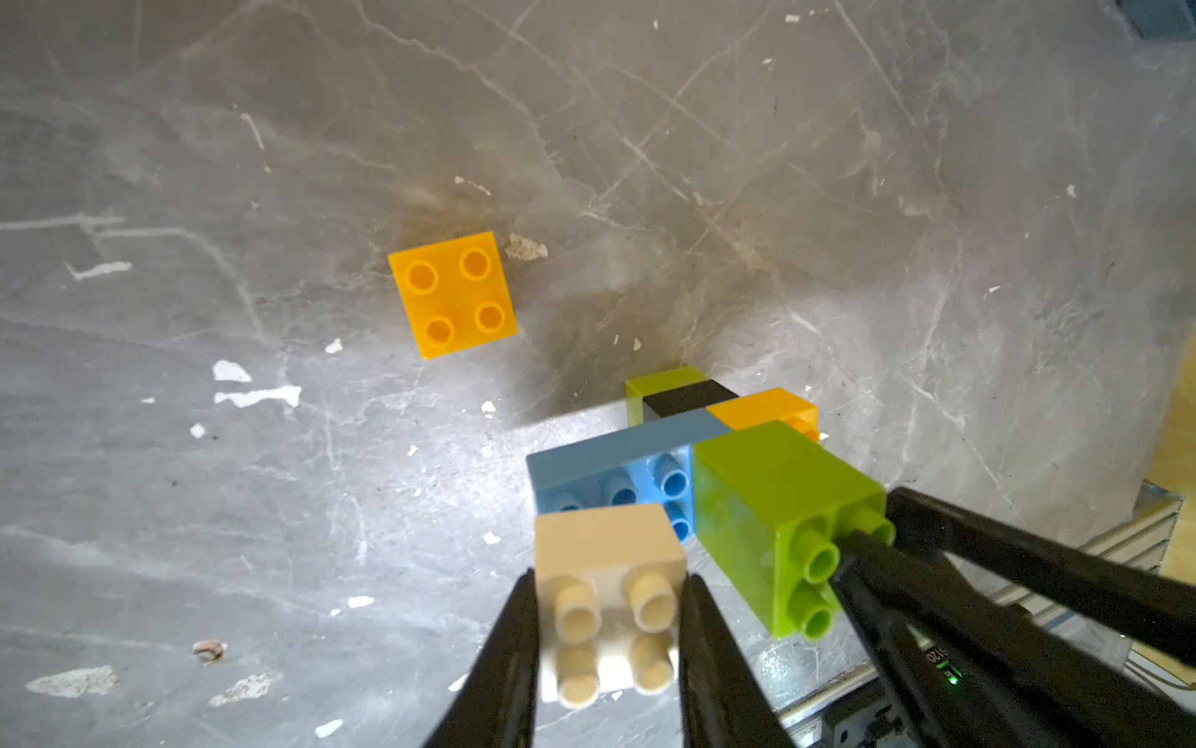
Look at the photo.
**Question:** Any idea how wide the yellow lego brick at pixel 450,278 is? Round it.
**Answer:** The span of the yellow lego brick at pixel 450,278 from edge to edge is 0.03 m.

**Question:** Tell which is farther away: the lime green brick at pixel 782,497 or the long blue brick at pixel 628,465.
**Answer:** From the camera's viewpoint, the farther of the lime green brick at pixel 782,497 and the long blue brick at pixel 628,465 is the long blue brick.

**Question:** Please determine how far apart the lime green brick at pixel 782,497 and the yellow lego brick at pixel 450,278 are. Round it.
**Answer:** The segment joining the lime green brick at pixel 782,497 and the yellow lego brick at pixel 450,278 has a length of 0.11 m.

**Question:** What's the range from the camera to the yellow lego brick at pixel 450,278? Round it.
**Answer:** Relative to the camera, the yellow lego brick at pixel 450,278 sits at a depth of 0.13 m.

